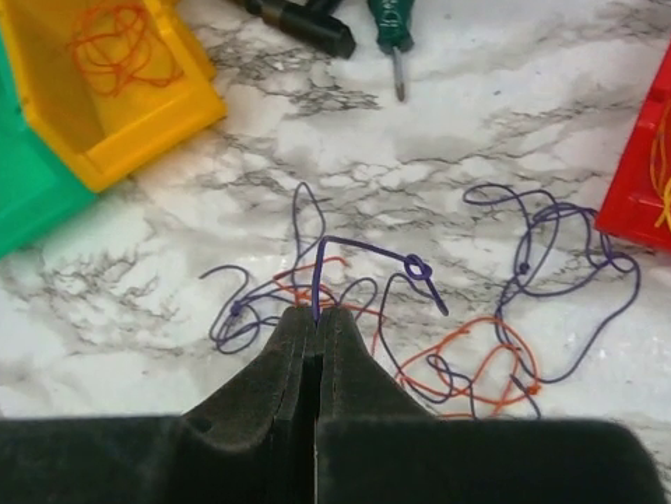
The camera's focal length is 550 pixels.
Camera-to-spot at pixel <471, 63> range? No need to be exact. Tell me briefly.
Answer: About 373 mm.
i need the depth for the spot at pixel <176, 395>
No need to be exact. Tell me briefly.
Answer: 386 mm or so.
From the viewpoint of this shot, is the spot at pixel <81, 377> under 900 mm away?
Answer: Yes.
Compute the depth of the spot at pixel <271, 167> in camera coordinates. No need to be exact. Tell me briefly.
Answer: Close to 403 mm.
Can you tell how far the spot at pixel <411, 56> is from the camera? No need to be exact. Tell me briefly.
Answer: Estimated at 389 mm.
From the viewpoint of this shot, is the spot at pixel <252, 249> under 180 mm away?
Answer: No.
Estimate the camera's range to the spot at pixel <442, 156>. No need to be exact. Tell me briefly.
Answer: That's 365 mm.
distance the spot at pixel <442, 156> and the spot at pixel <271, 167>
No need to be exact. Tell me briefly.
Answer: Approximately 124 mm.
